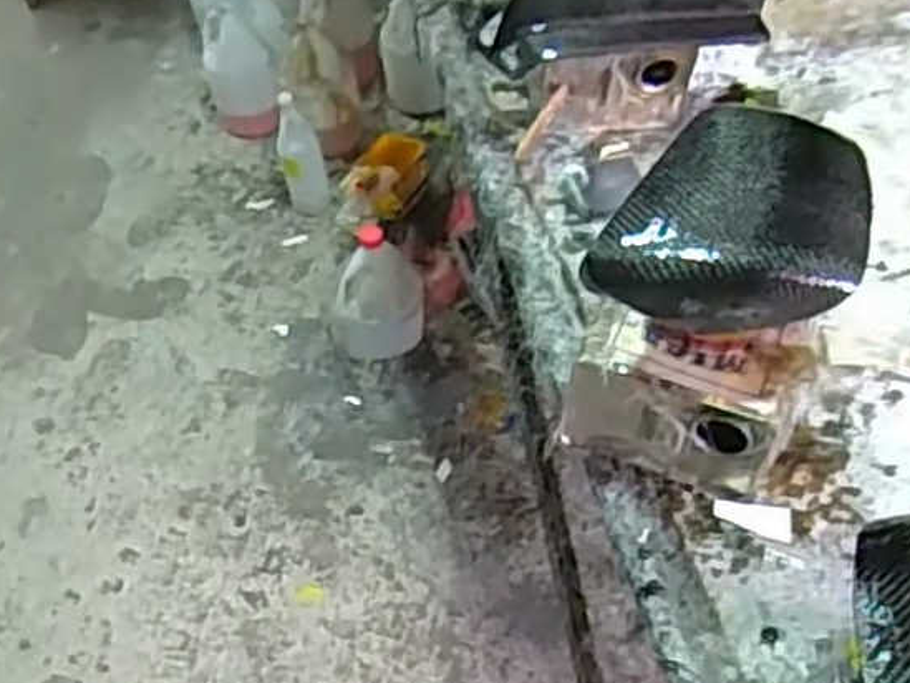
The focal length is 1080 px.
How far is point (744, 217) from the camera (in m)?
0.716
